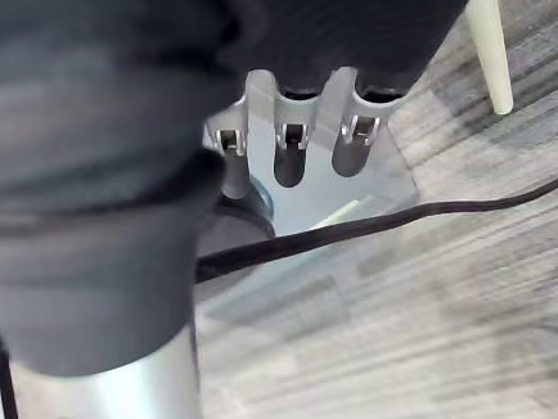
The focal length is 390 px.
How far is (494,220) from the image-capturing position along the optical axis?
1.773ft

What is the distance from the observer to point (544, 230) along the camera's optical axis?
0.507 m

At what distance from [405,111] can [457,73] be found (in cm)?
8.7

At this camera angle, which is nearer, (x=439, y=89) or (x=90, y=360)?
(x=90, y=360)

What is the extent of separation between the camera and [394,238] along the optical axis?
62.3 cm

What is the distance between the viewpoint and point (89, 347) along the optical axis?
0.204 feet

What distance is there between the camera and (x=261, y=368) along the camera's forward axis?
78.8cm

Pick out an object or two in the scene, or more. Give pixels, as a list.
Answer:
- chair leg [491,52]

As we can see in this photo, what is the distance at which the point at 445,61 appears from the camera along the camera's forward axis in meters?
0.579

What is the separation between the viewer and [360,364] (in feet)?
2.157

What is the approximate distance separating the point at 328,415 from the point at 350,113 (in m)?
0.698

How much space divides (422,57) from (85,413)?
0.090m

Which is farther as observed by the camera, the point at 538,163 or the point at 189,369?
the point at 538,163

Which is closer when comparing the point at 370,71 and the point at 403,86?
the point at 370,71

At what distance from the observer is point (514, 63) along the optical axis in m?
0.525

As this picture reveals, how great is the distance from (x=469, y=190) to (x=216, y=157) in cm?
57.4

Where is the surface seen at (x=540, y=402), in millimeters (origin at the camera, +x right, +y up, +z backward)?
(347, -257, -508)

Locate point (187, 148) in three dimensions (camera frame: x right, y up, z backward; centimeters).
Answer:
(-1.3, 0.9, -5.5)
